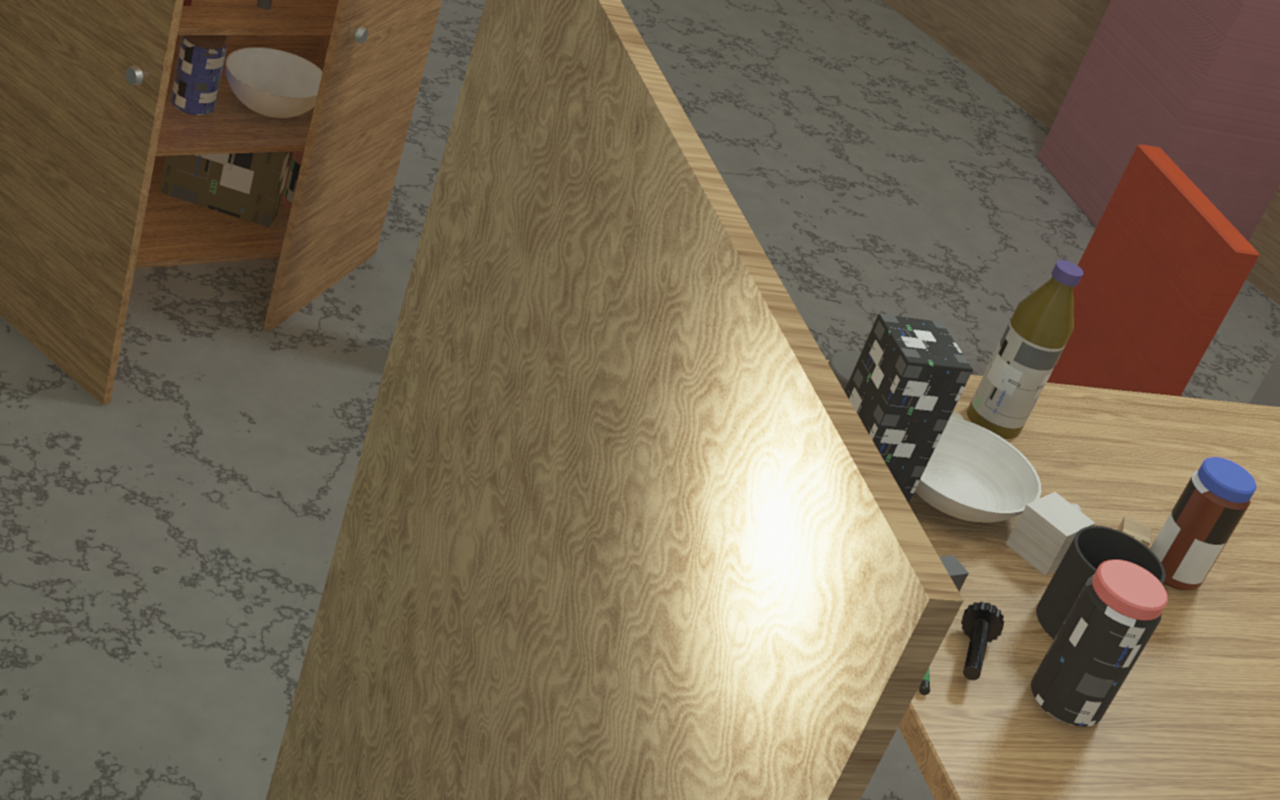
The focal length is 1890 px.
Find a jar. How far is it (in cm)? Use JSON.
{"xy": [1099, 643], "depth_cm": 162.4}
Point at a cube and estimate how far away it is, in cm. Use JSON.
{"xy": [1047, 531], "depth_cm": 185.0}
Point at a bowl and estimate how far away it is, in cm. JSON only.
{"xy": [978, 475], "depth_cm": 196.4}
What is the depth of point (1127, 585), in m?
1.621
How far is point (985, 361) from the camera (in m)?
3.892
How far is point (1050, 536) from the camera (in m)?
1.849
